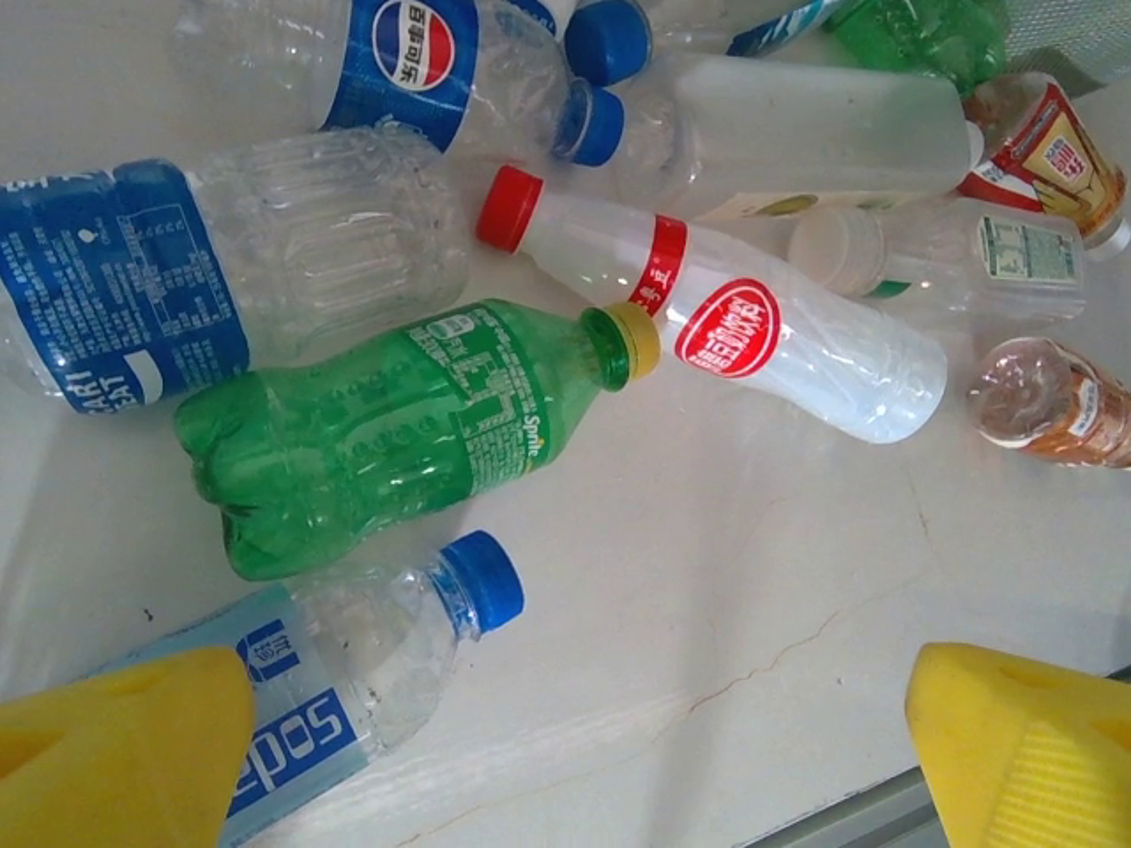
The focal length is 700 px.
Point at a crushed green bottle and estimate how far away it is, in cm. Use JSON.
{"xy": [389, 433], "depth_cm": 19.8}
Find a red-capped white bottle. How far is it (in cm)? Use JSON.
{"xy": [744, 327], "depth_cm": 26.7}
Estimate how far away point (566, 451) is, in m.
0.284
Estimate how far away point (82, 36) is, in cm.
22.5
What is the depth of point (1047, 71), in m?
0.384
